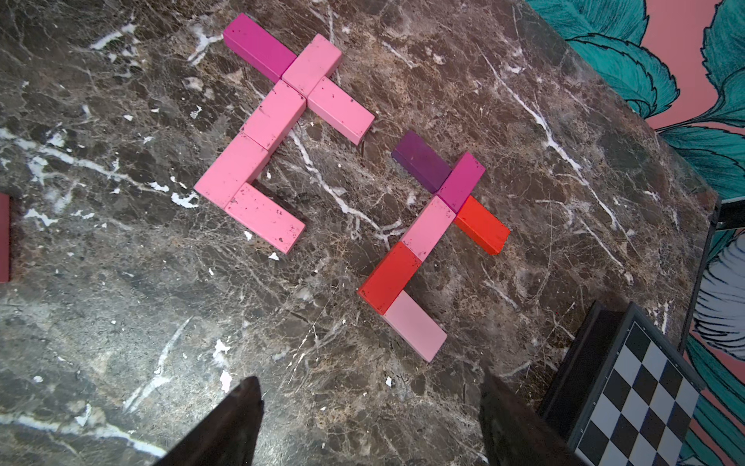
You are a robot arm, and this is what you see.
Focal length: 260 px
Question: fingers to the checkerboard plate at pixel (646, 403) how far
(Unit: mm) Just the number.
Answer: 349

